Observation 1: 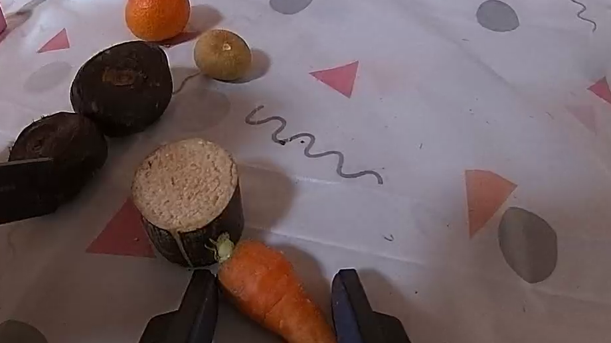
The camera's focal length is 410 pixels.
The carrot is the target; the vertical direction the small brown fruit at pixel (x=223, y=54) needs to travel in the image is down.
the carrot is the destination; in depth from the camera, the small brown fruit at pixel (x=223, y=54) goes closer
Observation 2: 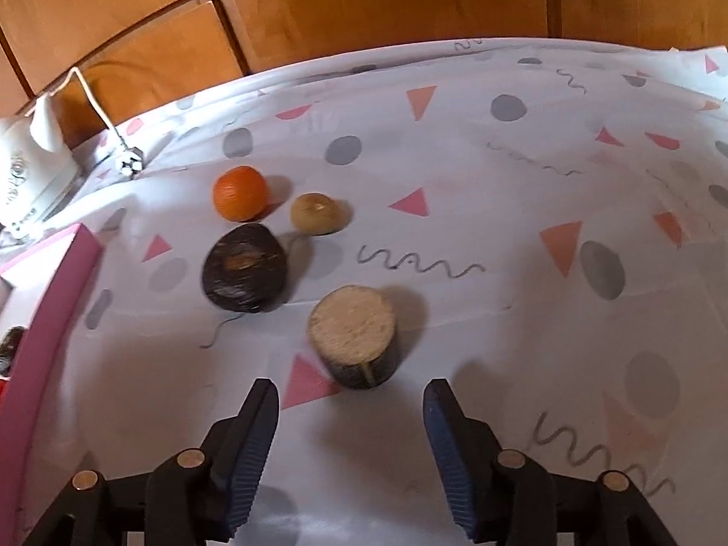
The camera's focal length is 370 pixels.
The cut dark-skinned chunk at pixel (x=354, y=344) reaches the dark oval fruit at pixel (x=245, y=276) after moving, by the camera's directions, 54 mm left, 27 mm up and 43 mm forward.
